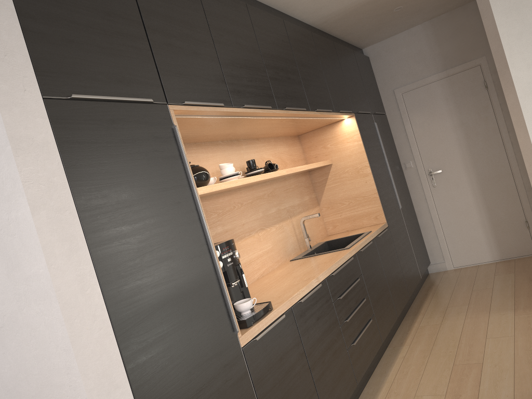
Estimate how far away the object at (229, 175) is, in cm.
298.7
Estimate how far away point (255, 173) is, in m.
3.298
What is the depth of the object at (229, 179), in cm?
298.7
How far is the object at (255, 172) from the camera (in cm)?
331.2
